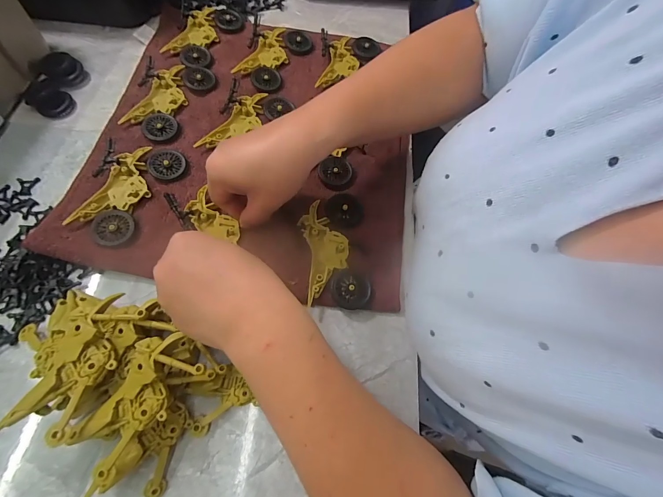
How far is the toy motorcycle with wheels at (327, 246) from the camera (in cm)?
31.4
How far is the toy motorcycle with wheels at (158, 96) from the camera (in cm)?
37.8
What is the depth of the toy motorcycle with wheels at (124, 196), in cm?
32.2
